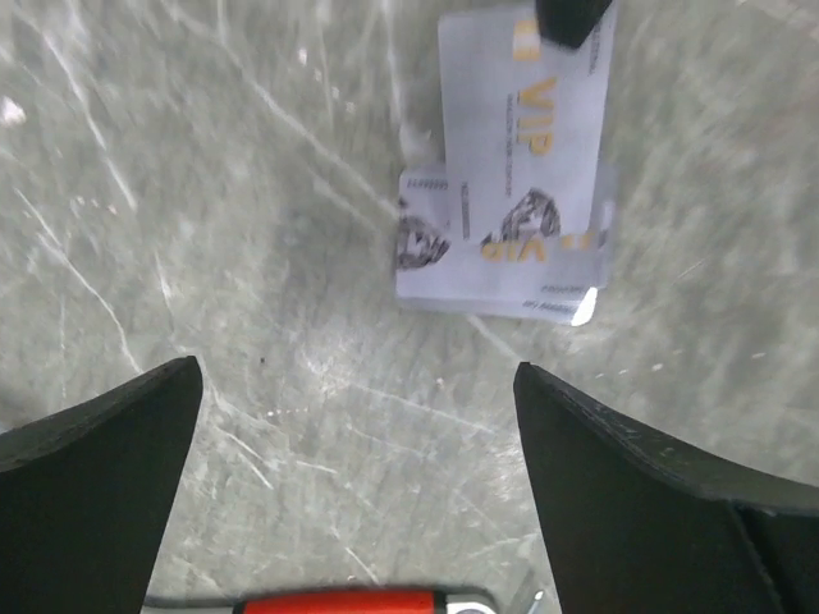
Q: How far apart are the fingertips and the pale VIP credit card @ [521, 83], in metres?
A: 0.149 metres.
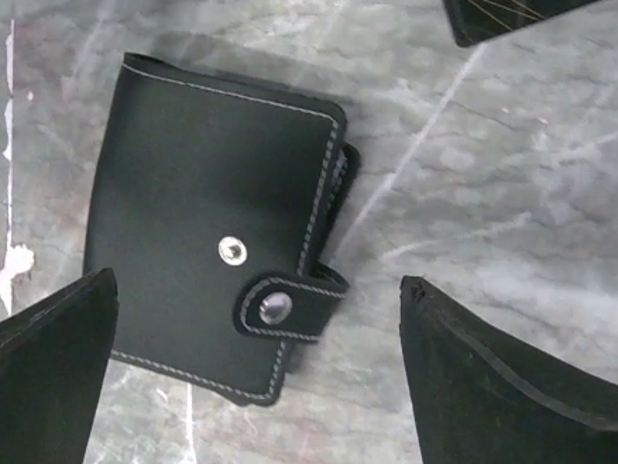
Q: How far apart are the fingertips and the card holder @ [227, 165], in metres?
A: 0.047 metres.
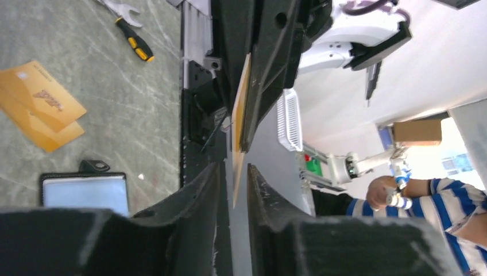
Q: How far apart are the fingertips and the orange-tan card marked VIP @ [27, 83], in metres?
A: 0.316 metres.
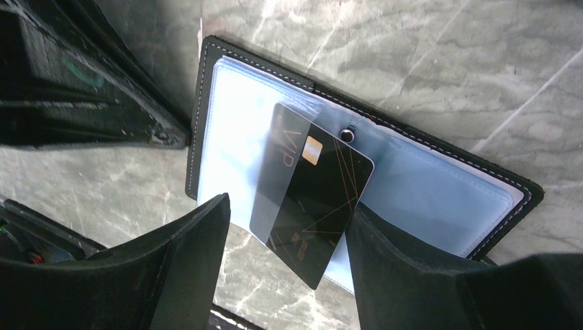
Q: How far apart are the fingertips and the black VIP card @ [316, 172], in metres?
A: 0.024 metres.
